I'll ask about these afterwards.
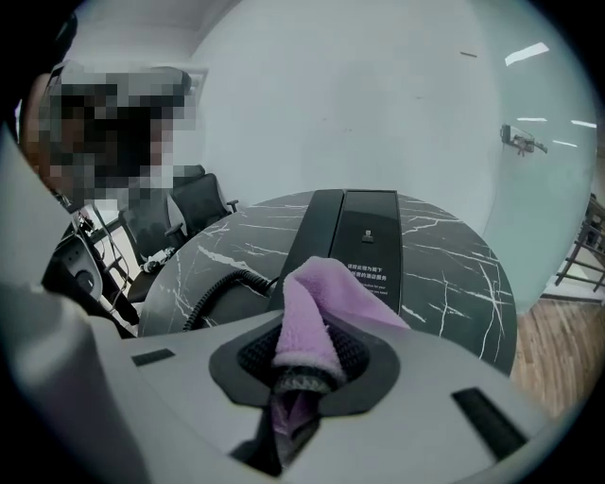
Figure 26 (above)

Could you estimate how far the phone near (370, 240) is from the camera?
14.5 cm
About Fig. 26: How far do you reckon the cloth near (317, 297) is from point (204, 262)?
29.2 cm
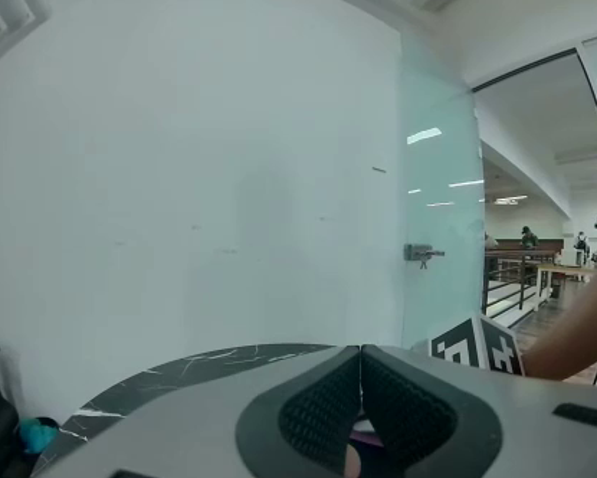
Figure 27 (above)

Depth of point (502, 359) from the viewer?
10.9 cm
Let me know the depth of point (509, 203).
304.2 cm
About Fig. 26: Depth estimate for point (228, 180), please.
129.5 cm
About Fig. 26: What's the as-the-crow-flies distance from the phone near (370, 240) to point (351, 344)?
10.8 cm
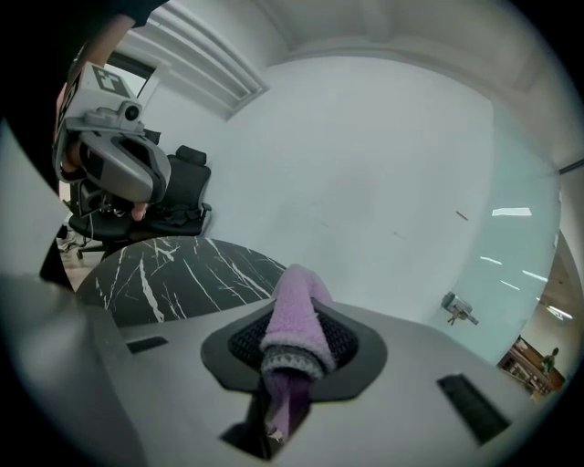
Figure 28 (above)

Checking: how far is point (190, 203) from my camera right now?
127.5 cm
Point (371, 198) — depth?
66.4 cm
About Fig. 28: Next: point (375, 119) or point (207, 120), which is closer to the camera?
Point (375, 119)
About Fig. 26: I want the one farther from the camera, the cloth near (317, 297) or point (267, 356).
The cloth near (317, 297)
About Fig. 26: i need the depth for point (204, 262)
27.6 cm
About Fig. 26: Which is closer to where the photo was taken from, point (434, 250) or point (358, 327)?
Point (358, 327)
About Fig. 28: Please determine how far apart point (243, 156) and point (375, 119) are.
111.5 cm
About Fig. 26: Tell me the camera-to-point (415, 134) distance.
46.1 cm
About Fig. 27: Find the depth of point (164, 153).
74.2 cm
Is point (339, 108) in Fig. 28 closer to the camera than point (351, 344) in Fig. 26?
No
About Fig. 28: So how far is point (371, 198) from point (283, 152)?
70.4 cm
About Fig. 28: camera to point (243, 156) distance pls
115.3 cm
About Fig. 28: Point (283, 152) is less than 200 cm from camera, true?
Yes
